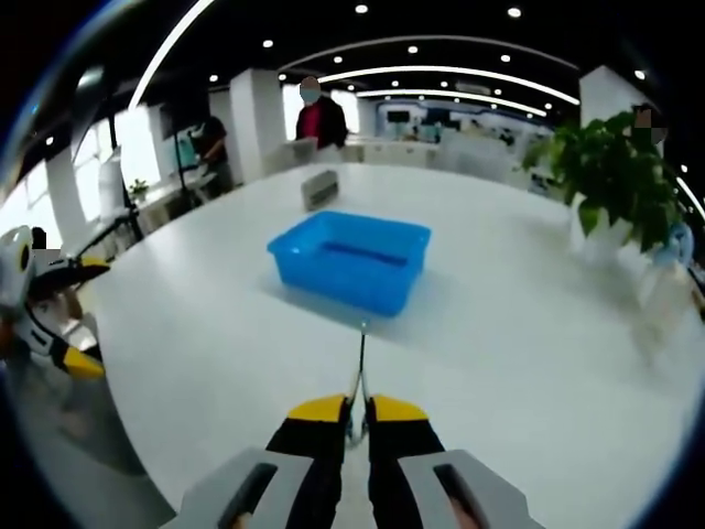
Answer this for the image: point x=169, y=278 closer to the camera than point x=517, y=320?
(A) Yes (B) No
B
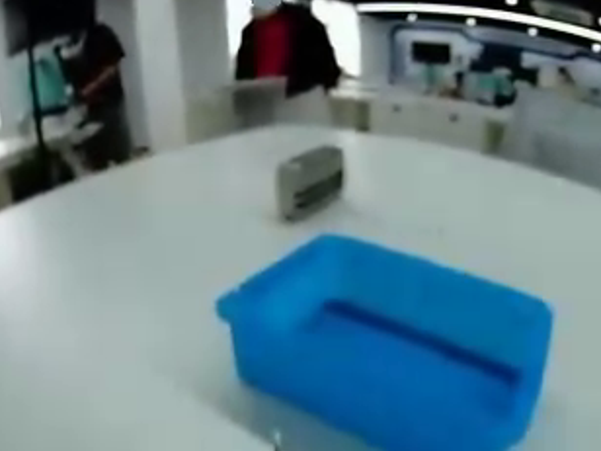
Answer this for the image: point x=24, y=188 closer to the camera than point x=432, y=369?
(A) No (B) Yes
A
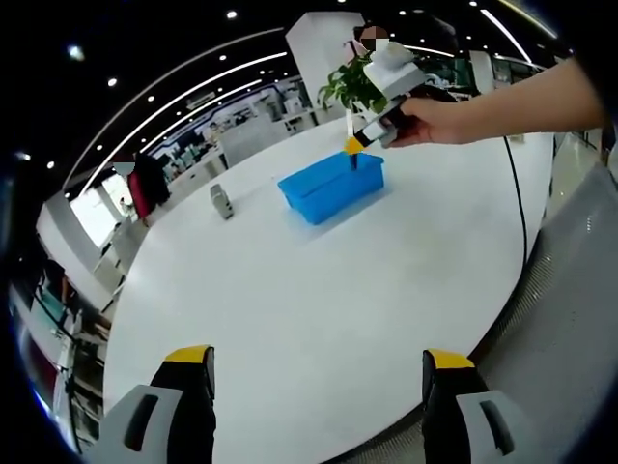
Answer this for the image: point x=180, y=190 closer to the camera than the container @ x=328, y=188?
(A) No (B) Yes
A
